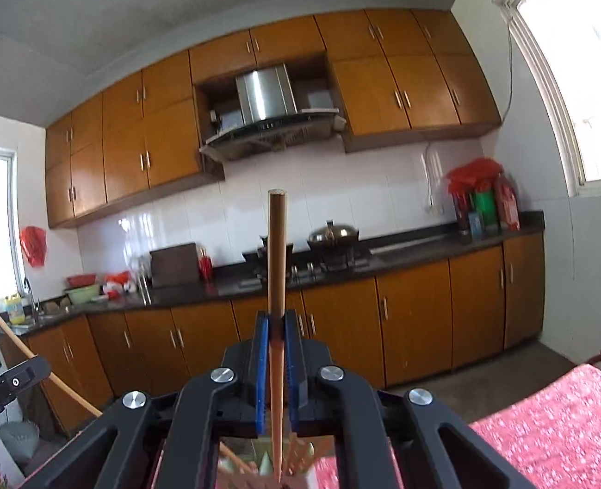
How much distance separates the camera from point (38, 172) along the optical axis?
1.640 metres

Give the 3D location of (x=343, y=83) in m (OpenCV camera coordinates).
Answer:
(0.272, -0.961, 1.513)

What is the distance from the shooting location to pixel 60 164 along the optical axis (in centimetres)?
169.3

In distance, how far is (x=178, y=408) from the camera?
5.9 centimetres

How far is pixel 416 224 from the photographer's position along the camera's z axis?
6.214 feet

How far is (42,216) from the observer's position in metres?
1.676

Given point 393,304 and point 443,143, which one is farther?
point 443,143

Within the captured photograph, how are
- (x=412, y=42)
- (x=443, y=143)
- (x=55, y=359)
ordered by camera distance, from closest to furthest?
(x=55, y=359), (x=412, y=42), (x=443, y=143)

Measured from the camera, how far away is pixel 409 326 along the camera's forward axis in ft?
4.515

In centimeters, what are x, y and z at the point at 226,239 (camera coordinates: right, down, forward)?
(-53.0, -3.5, 199.4)

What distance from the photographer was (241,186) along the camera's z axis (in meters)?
1.969

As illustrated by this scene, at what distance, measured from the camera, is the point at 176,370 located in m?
1.488

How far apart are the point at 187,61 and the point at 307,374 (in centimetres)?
211.3

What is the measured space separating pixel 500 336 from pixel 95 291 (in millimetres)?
2959

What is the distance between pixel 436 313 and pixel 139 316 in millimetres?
1689

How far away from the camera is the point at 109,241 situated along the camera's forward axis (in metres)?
2.095

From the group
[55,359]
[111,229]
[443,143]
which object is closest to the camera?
[55,359]

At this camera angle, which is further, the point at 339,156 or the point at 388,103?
the point at 339,156

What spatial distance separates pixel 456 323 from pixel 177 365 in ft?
5.311

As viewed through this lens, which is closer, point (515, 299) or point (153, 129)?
point (515, 299)

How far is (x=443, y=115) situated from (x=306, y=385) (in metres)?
1.863

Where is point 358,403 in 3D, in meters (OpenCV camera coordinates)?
(0.016, 0.041, 0.065)

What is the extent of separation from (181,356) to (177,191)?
45.23 inches
